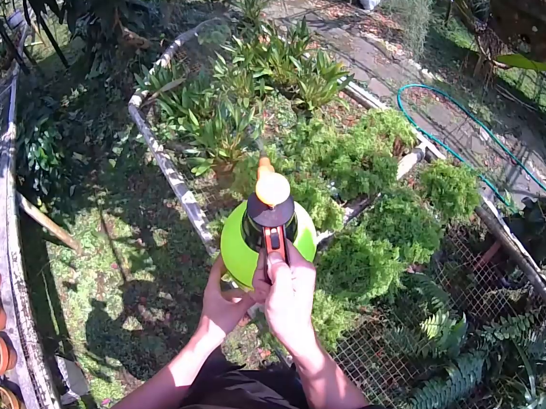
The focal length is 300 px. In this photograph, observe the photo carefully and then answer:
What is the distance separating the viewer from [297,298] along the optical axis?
0.300 meters

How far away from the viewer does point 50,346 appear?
1071 mm

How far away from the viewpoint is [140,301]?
4.697ft

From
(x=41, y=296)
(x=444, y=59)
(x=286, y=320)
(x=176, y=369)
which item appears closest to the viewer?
(x=286, y=320)

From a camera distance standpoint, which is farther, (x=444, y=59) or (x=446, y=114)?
(x=444, y=59)

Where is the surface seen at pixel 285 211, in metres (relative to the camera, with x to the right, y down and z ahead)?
(0.014, 0.008, 0.316)

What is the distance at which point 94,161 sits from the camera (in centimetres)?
190.7

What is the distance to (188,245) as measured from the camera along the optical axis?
1621 millimetres

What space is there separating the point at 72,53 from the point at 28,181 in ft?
5.874

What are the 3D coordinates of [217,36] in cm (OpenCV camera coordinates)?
(-26.6, -89.7, 137.2)

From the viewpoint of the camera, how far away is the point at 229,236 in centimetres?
41.9

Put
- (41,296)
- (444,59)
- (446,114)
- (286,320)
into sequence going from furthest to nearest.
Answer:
(444,59) > (446,114) > (41,296) > (286,320)

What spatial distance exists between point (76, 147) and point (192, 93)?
1411 millimetres

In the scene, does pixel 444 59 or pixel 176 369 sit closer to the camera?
pixel 176 369

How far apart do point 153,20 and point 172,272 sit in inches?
64.89

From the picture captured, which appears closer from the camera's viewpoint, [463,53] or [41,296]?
[41,296]

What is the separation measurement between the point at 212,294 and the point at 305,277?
210 mm

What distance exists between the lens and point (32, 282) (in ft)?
4.692

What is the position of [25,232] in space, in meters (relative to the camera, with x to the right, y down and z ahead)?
(-1.793, 0.236, 1.602)

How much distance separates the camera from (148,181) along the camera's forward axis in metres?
1.825

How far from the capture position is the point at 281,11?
8.312ft

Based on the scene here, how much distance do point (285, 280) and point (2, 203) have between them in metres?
1.336

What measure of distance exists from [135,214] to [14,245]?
89.4cm
